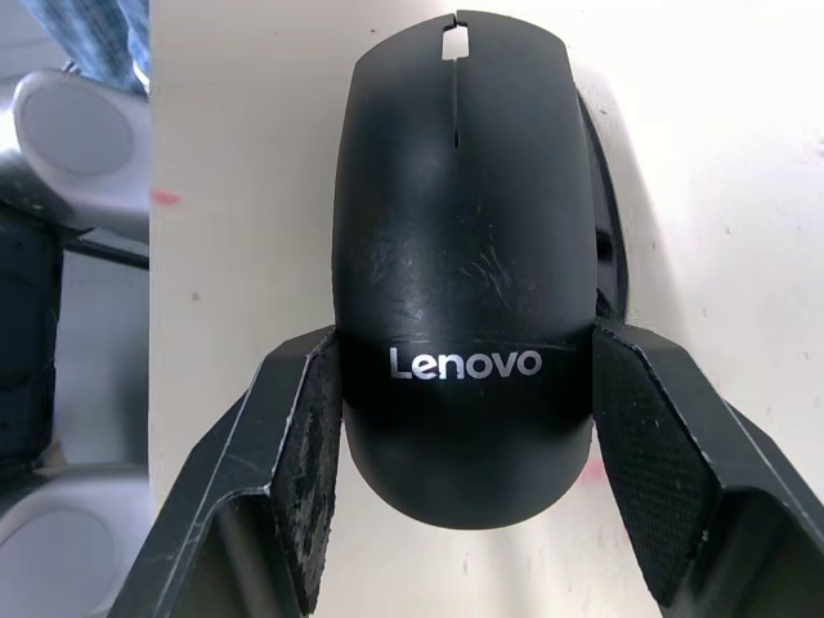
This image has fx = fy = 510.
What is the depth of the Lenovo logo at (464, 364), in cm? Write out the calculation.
Real span ~ 2.6 cm
Edge pixels: (390, 363), (541, 366)
Span in the image = sqrt((541 - 390)**2 + (366 - 363)**2) = 151 px
Distance from the camera = focal length * real span / span in the image = 510 * 2.6 / 151 = 8.8 cm
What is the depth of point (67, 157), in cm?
29.5
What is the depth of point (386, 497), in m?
0.096
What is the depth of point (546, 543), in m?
0.137
